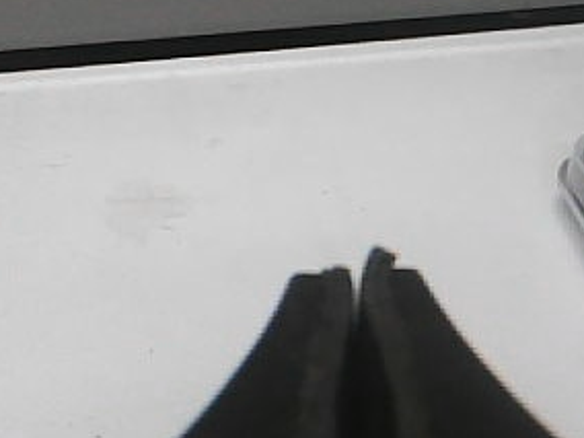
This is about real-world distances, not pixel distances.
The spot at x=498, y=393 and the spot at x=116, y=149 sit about 44.5 centimetres from each other.
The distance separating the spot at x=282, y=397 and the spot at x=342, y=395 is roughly 1.1 centimetres.
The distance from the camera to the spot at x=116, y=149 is 51.5 centimetres.
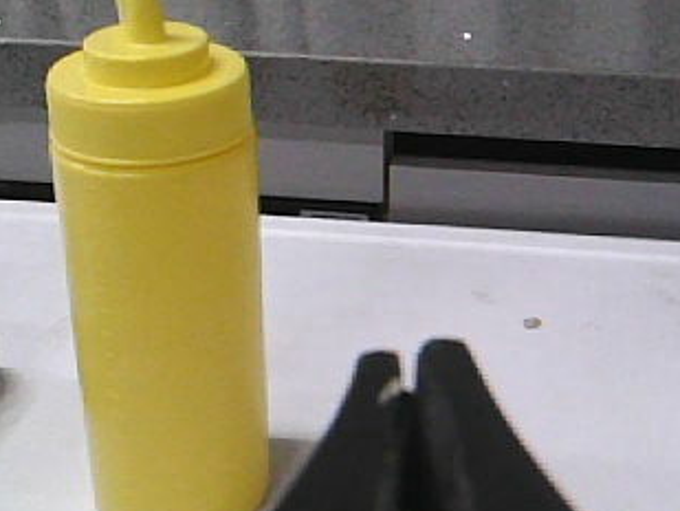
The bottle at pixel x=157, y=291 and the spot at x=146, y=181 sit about 3.6 centimetres from each other.
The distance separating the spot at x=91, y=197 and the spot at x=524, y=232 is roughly 31.6 centimetres.
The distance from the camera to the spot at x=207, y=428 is 35.6 centimetres.
